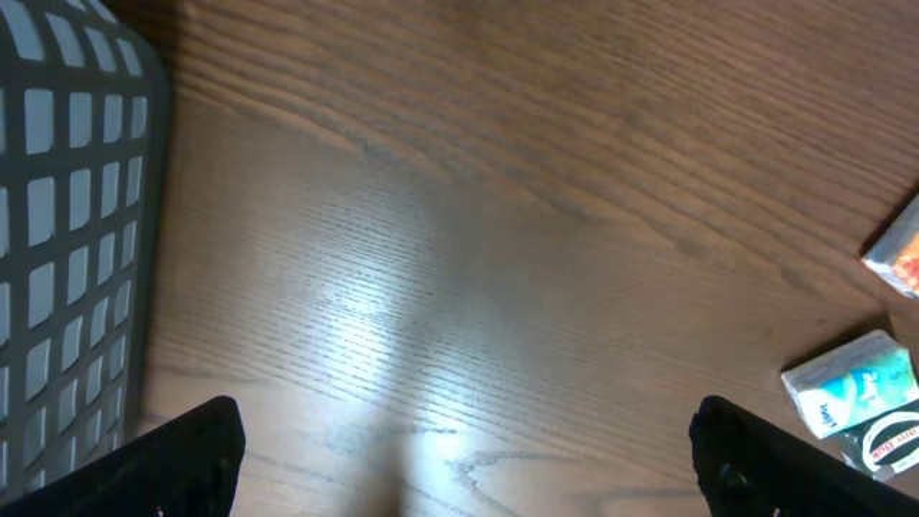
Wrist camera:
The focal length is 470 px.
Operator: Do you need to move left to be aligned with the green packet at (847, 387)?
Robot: Nope
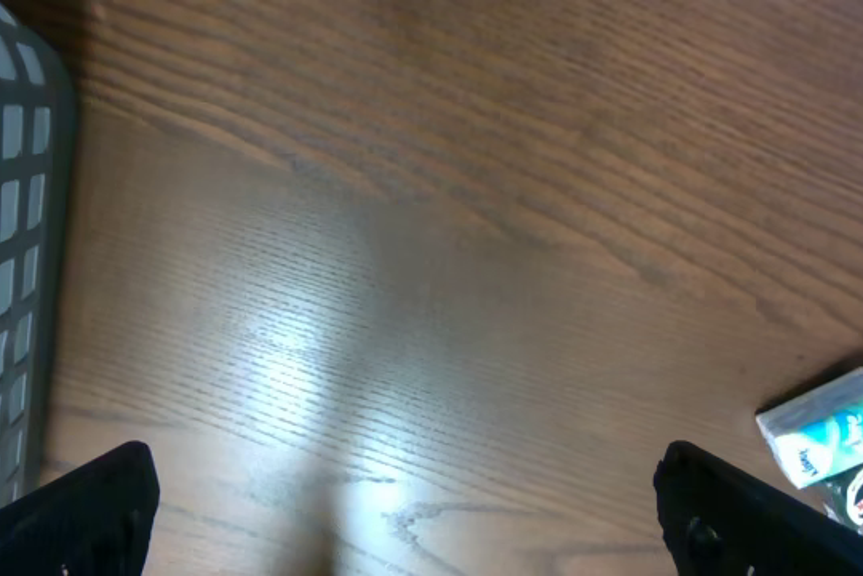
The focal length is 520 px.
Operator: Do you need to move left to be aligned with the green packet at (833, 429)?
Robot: Nope
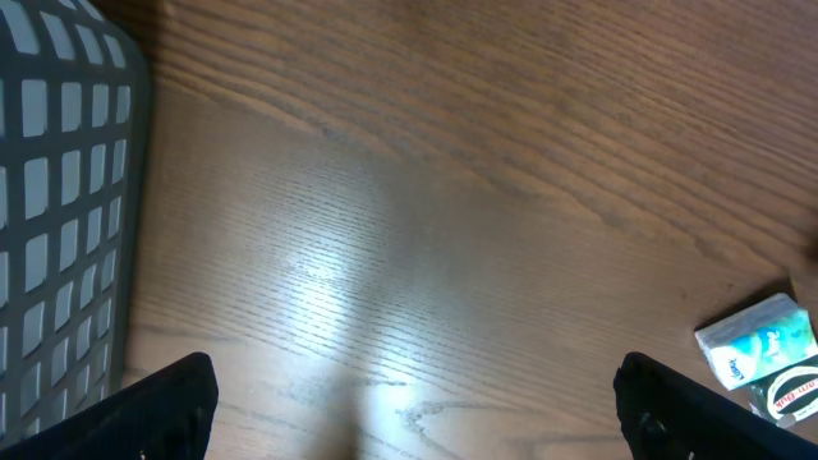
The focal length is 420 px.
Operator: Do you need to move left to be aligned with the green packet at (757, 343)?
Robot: Nope
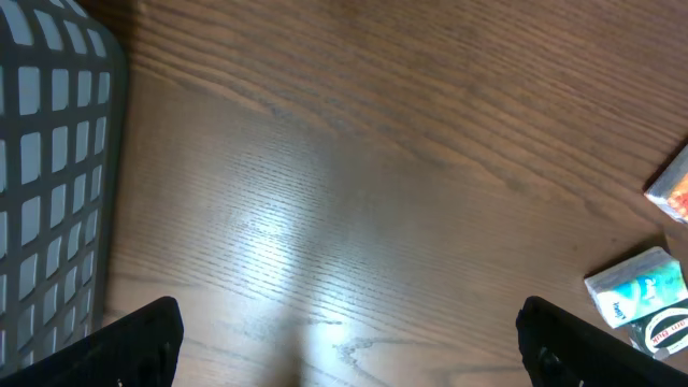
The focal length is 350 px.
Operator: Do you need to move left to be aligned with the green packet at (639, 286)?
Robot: Nope
